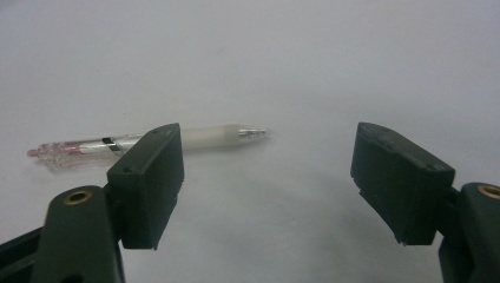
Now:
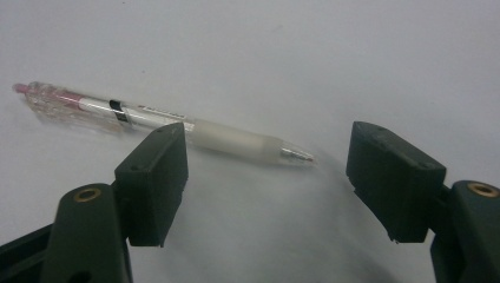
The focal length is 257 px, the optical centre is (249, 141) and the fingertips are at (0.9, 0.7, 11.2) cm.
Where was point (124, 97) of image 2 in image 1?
[112, 134]
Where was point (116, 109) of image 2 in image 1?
[108, 143]
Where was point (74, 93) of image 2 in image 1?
[74, 143]
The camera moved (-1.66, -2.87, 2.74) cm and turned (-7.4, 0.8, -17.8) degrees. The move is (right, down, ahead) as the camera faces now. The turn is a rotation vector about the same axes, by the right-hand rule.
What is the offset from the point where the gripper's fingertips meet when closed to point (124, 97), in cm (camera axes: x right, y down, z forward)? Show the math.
In image 1: (112, 134)
Lens distortion: small
With the camera's turn undone = (112, 134) rotated by (7.4, -0.8, 17.8) degrees = (118, 57)
Shift in y = 57 - 97 = -40 px
Pixels from centre = 57 - 141 = -84 px
Depth = (focal length * move down - pixels from centre * move ahead) / shift = (257 * (-2.87) - (-84) * 2.74) / (-40) = (-737.59 - (-230.16)) / (-40) = -507.43 / (-40) = 12.7 cm
Right of the camera = (x - centre x) * depth / focal length = (124 - 249) * 12.7 / 257 = -6.2 cm
Down from the camera = (y - centre y) * depth / focal length = (97 - 141) * 12.7 / 257 = -2.2 cm
Offset = (right, down, depth) - fingertips = (-6.2, -2.2, 12.7) - (0.9, 0.7, 11.2) = (-7.1, -2.9, 1.5) cm
Between the fingers? no
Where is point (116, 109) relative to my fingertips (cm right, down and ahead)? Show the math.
In image 1: (108, 143)
Lens distortion: small
With the camera's turn undone = (108, 143) rotated by (7.4, -0.8, 17.8) degrees = (112, 65)
Shift in y = 65 - 109 = -44 px
Pixels from centre = 65 - 141 = -76 px
Depth = (focal length * move down - pixels from centre * move ahead) / shift = (257 * (-2.87) - (-76) * 2.74) / (-44) = (-737.59 - (-208.24)) / (-44) = -529.35 / (-44) = 12.0 cm
Right of the camera = (x - centre x) * depth / focal length = (116 - 249) * 12.0 / 257 = -6.2 cm
Down from the camera = (y - centre y) * depth / focal length = (109 - 141) * 12.0 / 257 = -1.5 cm
Offset = (right, down, depth) - fingertips = (-6.2, -1.5, 12.0) - (0.9, 0.7, 11.2) = (-7.1, -2.2, 0.8) cm
Between the fingers? no
